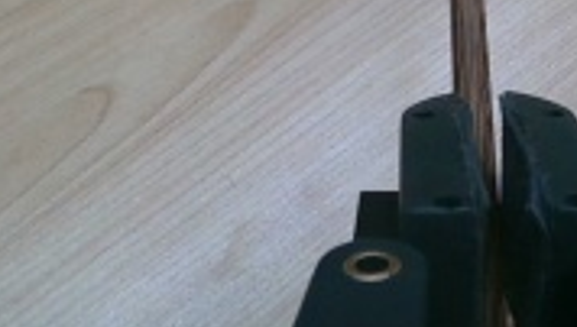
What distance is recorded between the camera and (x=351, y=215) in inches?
7.26

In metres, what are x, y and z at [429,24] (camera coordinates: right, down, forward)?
(0.044, -0.043, 0.212)

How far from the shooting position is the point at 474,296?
79mm

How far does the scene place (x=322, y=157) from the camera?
0.193 meters

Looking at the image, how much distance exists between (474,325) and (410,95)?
12.8cm

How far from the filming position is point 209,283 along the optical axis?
17.9 centimetres

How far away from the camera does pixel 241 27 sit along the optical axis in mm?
216

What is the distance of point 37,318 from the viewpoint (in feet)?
0.585

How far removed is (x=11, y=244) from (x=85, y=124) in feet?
0.119

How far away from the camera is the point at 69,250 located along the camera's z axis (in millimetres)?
186

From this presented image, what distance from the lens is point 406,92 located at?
0.660 feet

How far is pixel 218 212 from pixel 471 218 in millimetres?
117

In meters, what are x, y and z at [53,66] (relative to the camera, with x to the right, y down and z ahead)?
(-0.066, -0.028, 0.213)

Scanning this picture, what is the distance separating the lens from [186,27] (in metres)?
0.217

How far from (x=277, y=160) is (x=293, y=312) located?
0.042 m

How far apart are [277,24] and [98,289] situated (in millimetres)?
90

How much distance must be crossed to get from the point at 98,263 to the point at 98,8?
0.082m

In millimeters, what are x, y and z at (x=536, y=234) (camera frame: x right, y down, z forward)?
(29, 8, 78)
